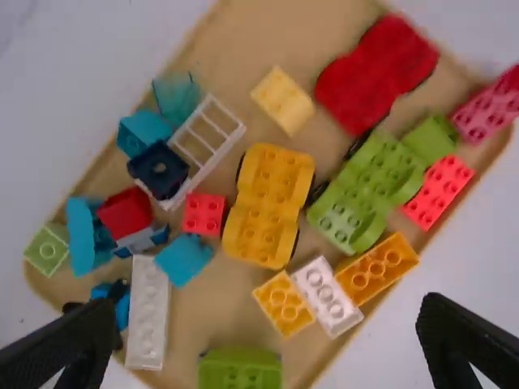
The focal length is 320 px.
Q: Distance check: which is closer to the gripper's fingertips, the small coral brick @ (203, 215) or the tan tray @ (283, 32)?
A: small coral brick
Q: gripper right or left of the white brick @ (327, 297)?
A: left
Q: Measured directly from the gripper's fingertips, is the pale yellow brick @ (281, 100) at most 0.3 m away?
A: yep
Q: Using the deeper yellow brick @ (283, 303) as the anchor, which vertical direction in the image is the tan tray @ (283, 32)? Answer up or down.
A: up
